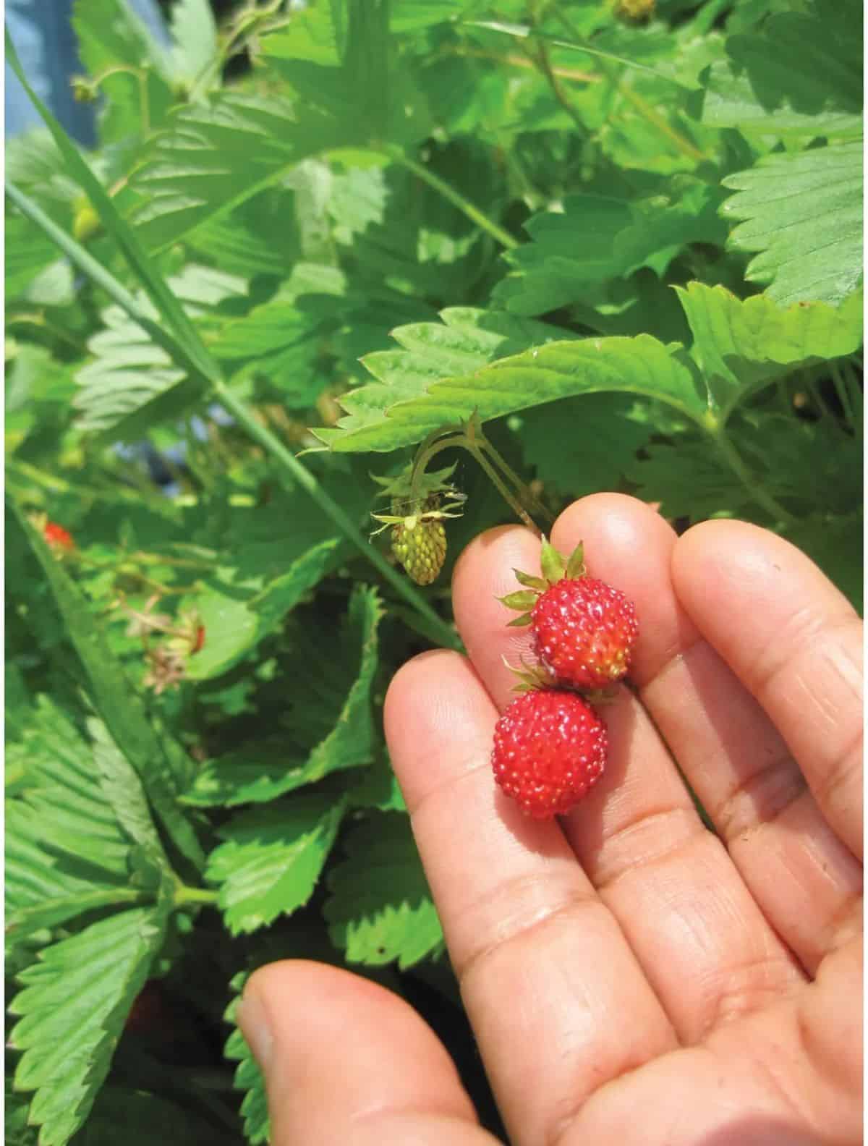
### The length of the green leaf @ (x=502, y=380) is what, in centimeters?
5.4 centimeters

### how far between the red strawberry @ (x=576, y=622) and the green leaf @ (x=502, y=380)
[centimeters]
3.8 centimeters

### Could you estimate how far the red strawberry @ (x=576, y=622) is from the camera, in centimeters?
20.3 centimeters

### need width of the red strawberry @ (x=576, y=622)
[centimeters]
1.6 centimeters

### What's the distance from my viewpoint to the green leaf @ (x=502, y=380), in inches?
7.6 inches

